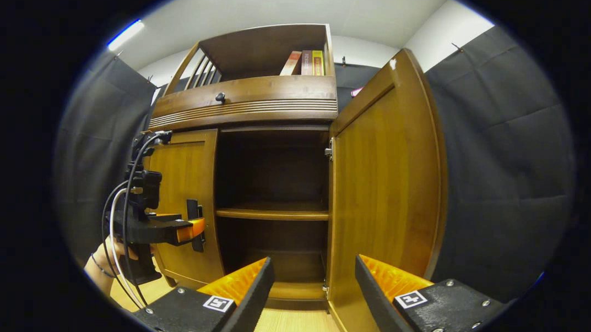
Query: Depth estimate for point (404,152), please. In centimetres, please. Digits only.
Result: 12.6
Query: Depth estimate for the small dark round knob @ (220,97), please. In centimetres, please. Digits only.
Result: 39.0
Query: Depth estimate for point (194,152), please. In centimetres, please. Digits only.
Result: 39.7
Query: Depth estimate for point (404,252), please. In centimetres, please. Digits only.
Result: 10.9
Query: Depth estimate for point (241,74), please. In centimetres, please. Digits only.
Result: 86.8
